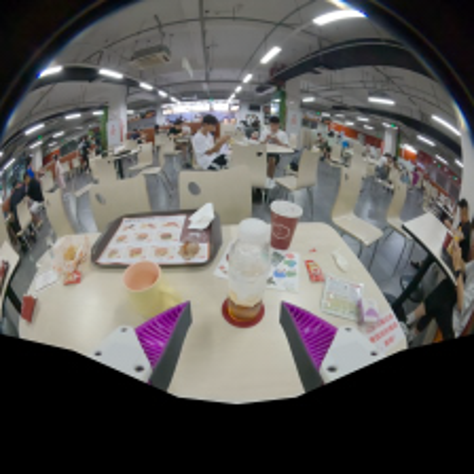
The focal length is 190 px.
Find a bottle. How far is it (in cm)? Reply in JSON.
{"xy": [248, 259], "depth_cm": 25.8}
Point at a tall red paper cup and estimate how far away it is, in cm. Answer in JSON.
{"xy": [284, 216], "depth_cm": 46.9}
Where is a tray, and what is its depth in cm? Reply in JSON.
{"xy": [212, 235], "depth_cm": 54.5}
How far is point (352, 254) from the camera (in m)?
0.53
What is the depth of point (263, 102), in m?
6.23
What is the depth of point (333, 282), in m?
0.43
